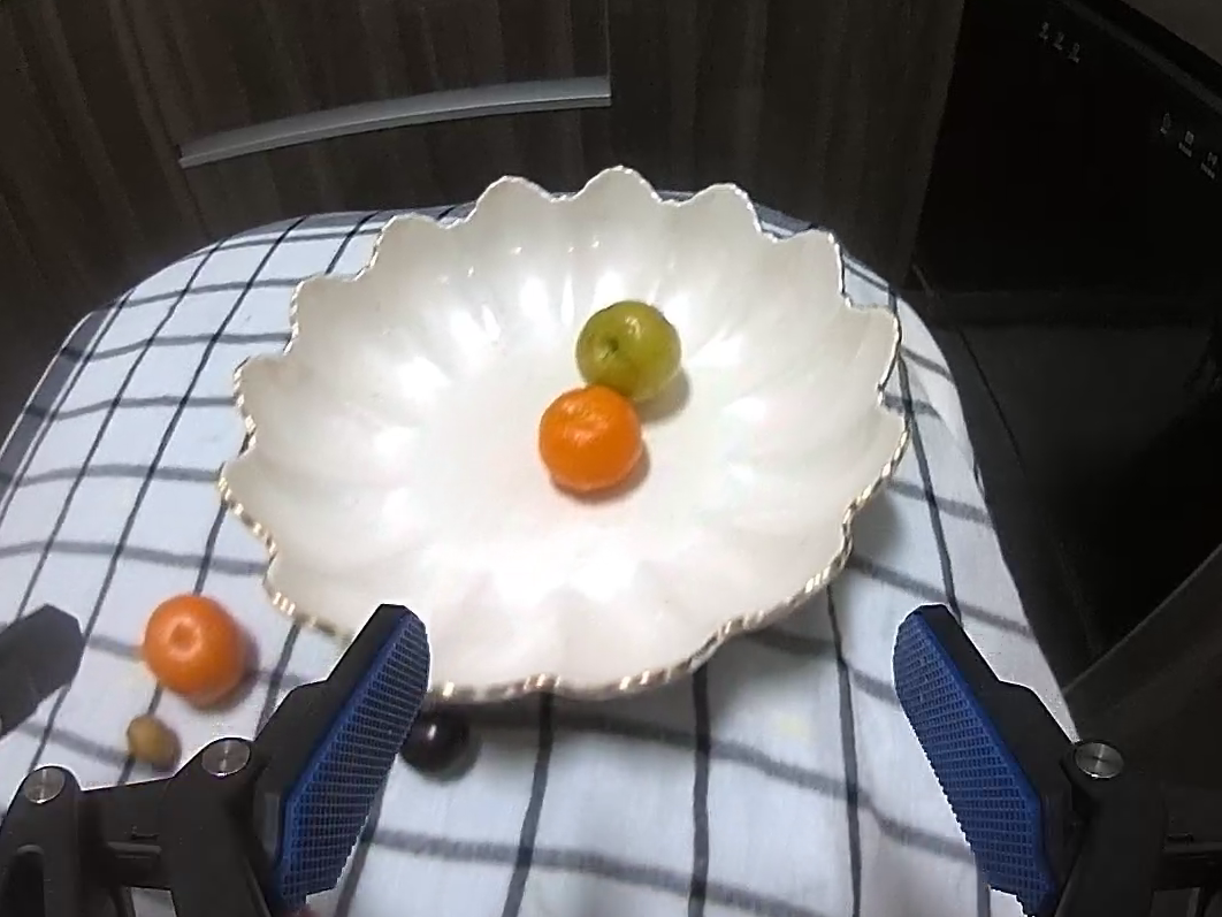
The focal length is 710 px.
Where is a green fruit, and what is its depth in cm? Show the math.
Pixel: (628, 351)
Endpoints: (581, 329), (679, 366)
Span in the image = √((679 - 581)² + (366 - 329)²) = 105 px
Physical span ≈ 4.7 cm
Distance = focal length × physical span / span in the image = 710 × 4.7 / 105 = 31.8 cm
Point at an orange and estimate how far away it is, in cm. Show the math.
Pixel: (590, 444)
Endpoints: (575, 389), (604, 489)
Span in the image = √((604 - 575)² + (489 - 389)²) = 104 px
Physical span ≈ 4.4 cm
Distance = focal length × physical span / span in the image = 710 × 4.4 / 104 = 30.0 cm
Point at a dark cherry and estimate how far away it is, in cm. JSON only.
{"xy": [436, 746], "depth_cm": 22.1}
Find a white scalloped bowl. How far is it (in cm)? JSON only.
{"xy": [386, 475], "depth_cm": 31.4}
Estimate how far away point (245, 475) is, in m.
0.246
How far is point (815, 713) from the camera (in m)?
0.238
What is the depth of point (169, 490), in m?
0.314
